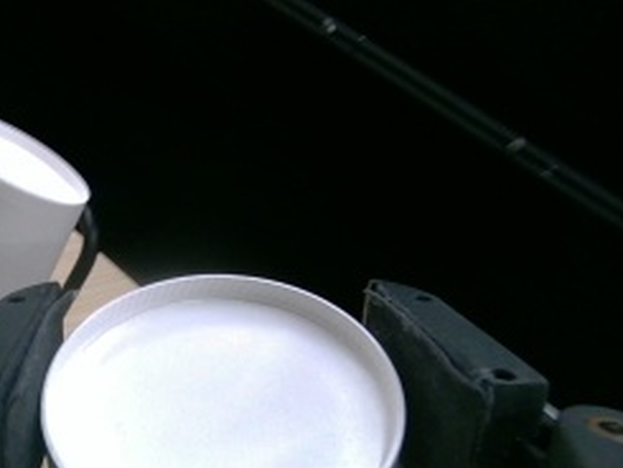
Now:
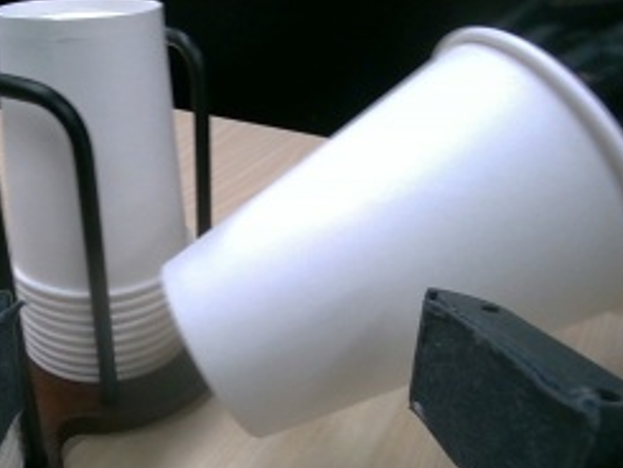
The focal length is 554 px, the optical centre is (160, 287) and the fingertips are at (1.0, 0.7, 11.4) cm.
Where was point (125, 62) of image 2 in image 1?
[30, 238]
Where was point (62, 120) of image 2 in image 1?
out of view
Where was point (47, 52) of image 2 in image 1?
out of view
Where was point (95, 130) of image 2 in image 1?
out of view
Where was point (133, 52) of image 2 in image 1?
[42, 232]
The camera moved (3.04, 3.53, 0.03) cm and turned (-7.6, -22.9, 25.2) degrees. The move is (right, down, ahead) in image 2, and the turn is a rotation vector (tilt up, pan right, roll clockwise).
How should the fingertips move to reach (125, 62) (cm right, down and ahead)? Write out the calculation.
Match in image 1: (30, 238)
Lens distortion: small
Corrected for the turn = (30, 238) rotated by (7.6, 22.9, -25.2) degrees = (223, 178)
Shift in y = 178 - 62 = 116 px
Pixels from centre = 178 - 287 = -109 px
Depth = (focal length * move down - pixels from centre * move ahead) / shift = (554 * 3.53 - (-109) * 0.03) / 116 = (1955.62 - (-3.27)) / 116 = 1958.89 / 116 = 16.9 cm
Right of the camera = (x - centre x) * depth / focal length = (125 - 160) * 16.9 / 554 = -1.1 cm
Down from the camera = (y - centre y) * depth / focal length = (62 - 287) * 16.9 / 554 = -6.9 cm
From the fingertips = (right, down, depth) - fingertips = (-1.1, -6.9, 16.9) - (1.0, 0.7, 11.4) = (-2.1, -7.6, 5.5) cm
Between the fingers? no
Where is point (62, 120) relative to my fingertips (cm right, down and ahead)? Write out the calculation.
Match in image 1: out of view, so can't triangulate
Depth ≈ 15.3 cm
Right of the camera = (x - centre x) * depth / focal length = (62 - 160) * 15.3 / 554 = -2.7 cm
Down from the camera = (y - centre y) * depth / focal length = (120 - 287) * 15.3 / 554 = -4.6 cm
From the fingertips = (right, down, depth) - fingertips = (-2.7, -4.6, 15.3) - (1.0, 0.7, 11.4) = (-3.7, -5.3, 3.9) cm
Between the fingers? no
